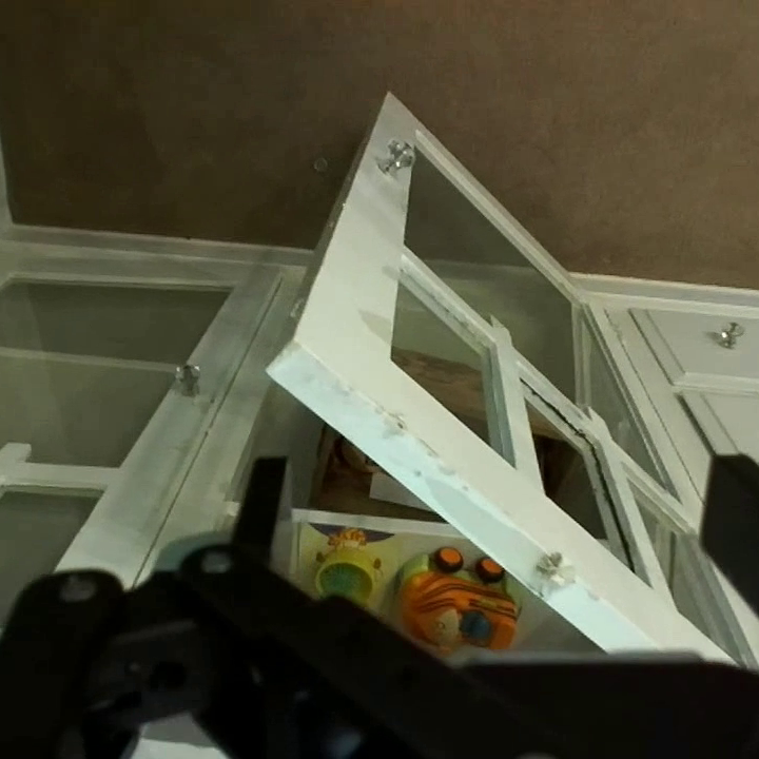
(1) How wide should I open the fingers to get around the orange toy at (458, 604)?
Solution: 10.5 cm
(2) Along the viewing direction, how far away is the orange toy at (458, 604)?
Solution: 73.3 cm
